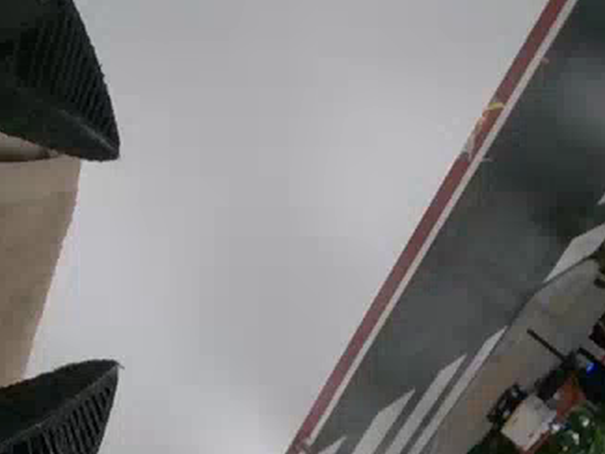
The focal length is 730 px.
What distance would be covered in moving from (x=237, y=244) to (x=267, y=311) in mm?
109

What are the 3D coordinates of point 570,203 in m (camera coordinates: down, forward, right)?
(-0.183, 5.542, 2.092)

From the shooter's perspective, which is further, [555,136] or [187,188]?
[555,136]

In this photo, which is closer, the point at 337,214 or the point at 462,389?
the point at 337,214

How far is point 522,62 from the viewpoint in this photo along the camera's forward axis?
295.1 centimetres

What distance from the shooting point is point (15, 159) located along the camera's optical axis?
308 mm

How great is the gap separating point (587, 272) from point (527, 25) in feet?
27.349

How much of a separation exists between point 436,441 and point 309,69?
25.777ft

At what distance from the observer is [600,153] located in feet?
17.054

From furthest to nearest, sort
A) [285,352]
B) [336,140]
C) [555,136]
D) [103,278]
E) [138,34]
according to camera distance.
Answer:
[555,136] > [285,352] > [336,140] > [103,278] > [138,34]

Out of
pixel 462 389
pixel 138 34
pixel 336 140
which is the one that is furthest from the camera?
pixel 462 389

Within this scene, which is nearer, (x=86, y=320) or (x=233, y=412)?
(x=86, y=320)

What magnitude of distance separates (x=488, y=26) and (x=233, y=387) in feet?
1.172

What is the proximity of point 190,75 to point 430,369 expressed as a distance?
529.6 cm

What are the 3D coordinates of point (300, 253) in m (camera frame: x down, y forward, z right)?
(0.021, 0.556, 0.000)

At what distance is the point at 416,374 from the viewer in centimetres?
512.5

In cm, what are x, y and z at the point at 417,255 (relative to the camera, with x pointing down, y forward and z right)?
(14.1, 351.6, 56.3)

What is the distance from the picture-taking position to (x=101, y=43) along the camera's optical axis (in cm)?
31.0

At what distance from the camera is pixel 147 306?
45.4cm

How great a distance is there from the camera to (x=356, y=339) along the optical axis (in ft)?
11.823

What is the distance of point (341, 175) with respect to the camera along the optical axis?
0.527 m

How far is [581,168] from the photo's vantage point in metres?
5.026

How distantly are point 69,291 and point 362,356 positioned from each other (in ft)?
11.686
